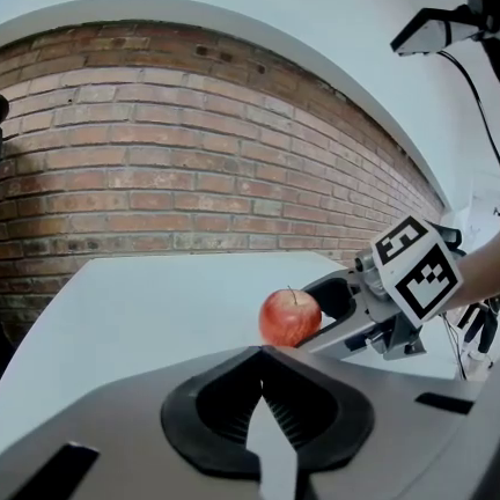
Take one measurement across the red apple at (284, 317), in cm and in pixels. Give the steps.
Real size ~ 7.3 cm
Opposite edges: (259, 317), (321, 317)
Size in pixels = 321 - 259 = 62 px
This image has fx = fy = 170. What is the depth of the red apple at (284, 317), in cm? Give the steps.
Distance from the camera = focal length * real size / size in pixels = 170 * 7.3 / 62 = 20.0 cm
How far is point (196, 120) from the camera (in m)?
0.384
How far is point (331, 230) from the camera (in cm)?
77.8
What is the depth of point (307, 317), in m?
0.192
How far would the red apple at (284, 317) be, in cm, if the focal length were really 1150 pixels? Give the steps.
Distance from the camera = focal length * real size / size in pixels = 1150 * 7.3 / 62 = 135.4 cm
